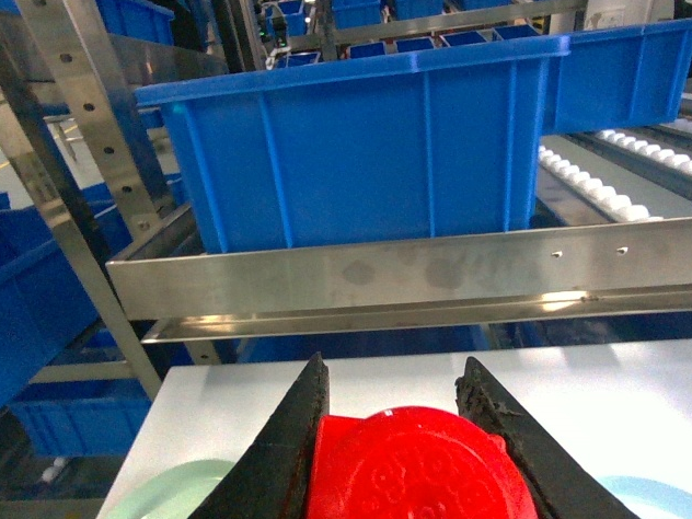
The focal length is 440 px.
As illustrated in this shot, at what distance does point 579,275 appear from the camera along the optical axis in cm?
38.5

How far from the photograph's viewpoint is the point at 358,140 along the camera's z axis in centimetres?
35.3

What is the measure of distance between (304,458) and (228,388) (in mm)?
498

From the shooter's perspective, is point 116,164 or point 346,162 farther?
point 116,164

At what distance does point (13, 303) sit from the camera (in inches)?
24.21

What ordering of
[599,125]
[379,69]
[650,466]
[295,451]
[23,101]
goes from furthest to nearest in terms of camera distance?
1. [599,125]
2. [23,101]
3. [650,466]
4. [379,69]
5. [295,451]

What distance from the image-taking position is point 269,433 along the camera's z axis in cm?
7.0

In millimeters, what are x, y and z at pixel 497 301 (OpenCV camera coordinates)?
(148, 42, 424)

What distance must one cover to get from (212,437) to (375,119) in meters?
0.366

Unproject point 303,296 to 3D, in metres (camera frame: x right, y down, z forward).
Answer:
(-0.043, 0.037, 0.441)

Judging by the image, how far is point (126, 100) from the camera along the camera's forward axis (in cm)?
48.6

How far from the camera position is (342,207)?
379 mm

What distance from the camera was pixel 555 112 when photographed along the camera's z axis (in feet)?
2.727

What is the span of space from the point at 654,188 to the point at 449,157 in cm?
47.7

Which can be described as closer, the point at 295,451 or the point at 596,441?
the point at 295,451

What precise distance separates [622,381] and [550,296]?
0.140 meters

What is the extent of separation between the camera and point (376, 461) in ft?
0.214
